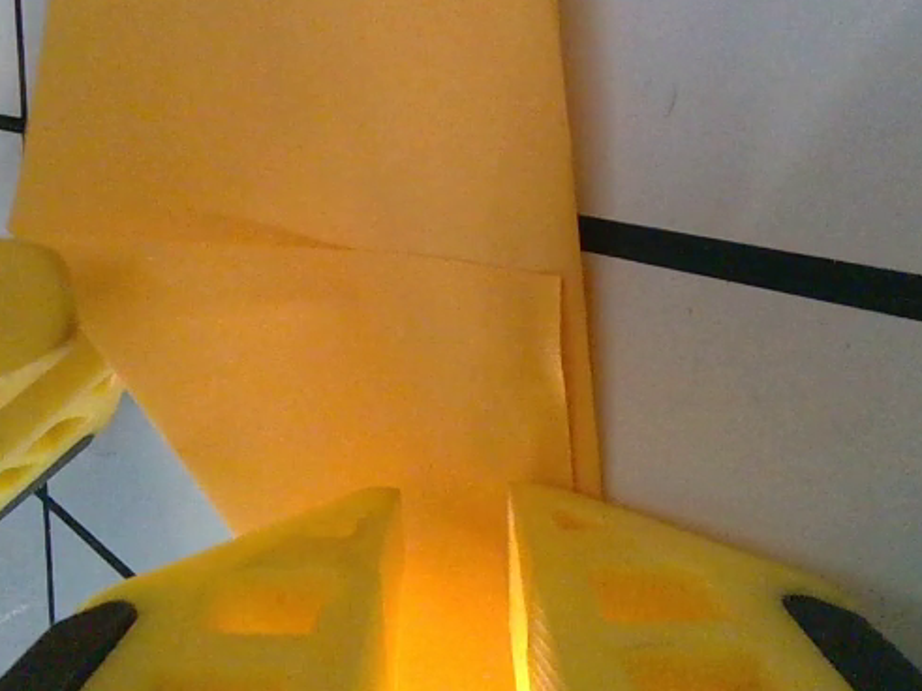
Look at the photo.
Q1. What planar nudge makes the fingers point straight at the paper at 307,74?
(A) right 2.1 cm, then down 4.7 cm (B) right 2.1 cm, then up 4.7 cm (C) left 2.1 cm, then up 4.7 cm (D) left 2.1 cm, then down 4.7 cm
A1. (C) left 2.1 cm, then up 4.7 cm

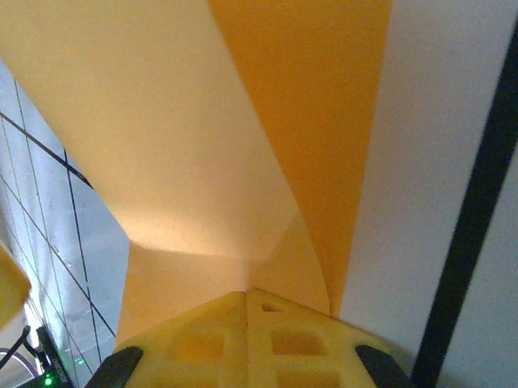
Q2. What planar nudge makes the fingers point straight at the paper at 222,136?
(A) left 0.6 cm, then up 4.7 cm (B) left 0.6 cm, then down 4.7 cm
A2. (A) left 0.6 cm, then up 4.7 cm

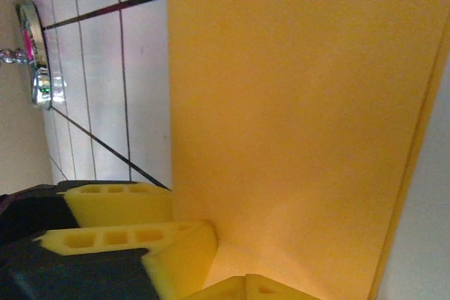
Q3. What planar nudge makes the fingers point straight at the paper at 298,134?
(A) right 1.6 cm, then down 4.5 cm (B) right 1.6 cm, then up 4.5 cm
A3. (B) right 1.6 cm, then up 4.5 cm

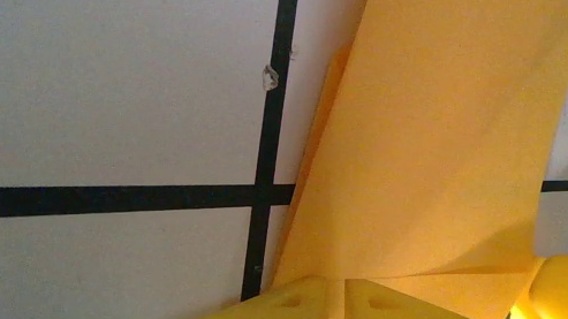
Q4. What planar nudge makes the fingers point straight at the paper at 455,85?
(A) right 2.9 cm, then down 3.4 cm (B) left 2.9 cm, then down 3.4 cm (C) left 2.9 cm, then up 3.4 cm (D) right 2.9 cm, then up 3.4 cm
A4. (D) right 2.9 cm, then up 3.4 cm

